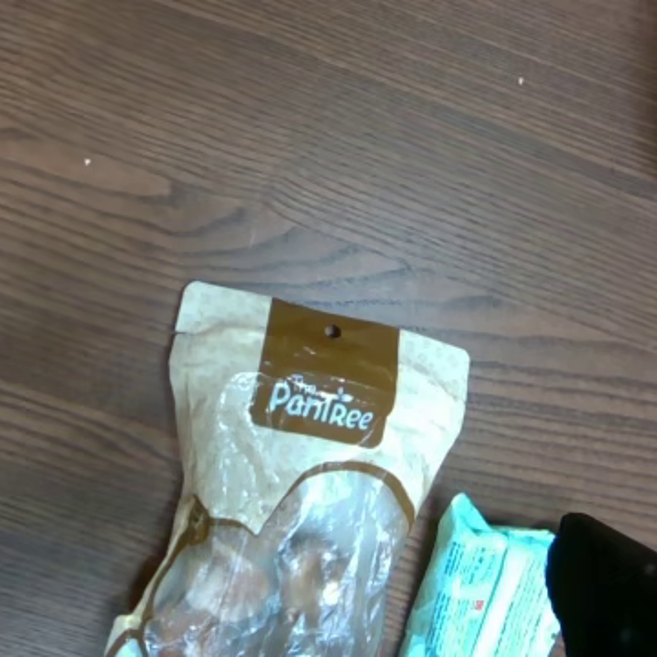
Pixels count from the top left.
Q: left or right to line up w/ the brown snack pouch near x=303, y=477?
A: Right, that's it.
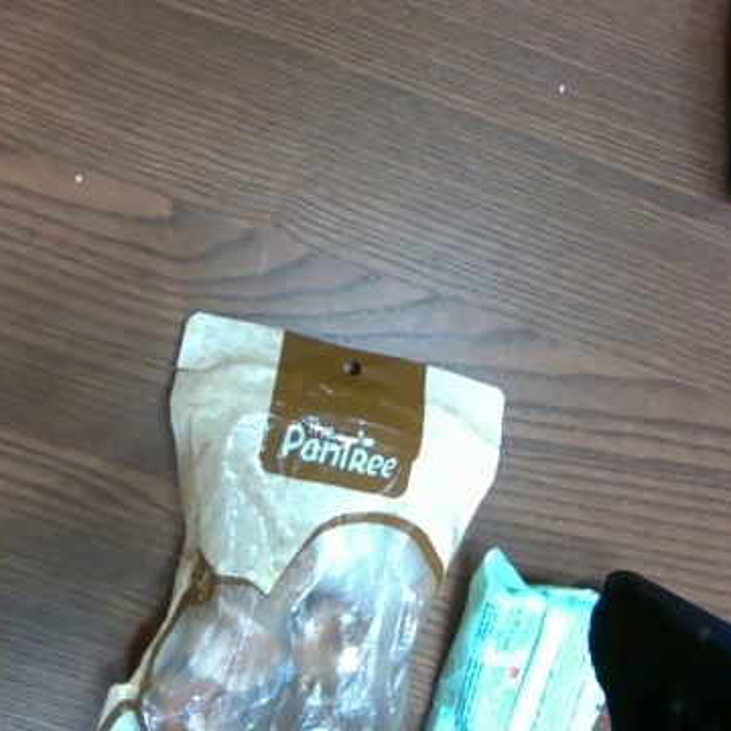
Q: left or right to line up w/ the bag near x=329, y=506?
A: Right, that's it.
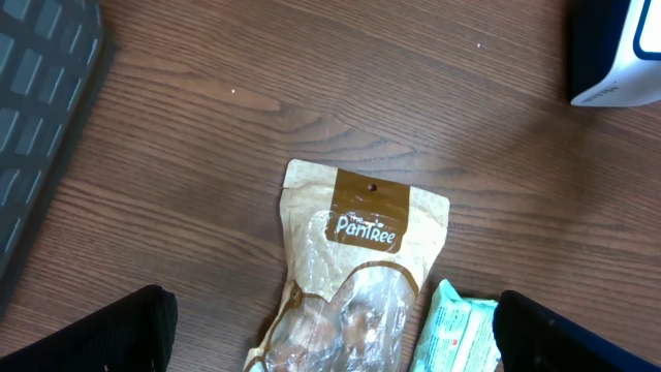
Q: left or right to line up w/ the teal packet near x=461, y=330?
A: Right, that's it.
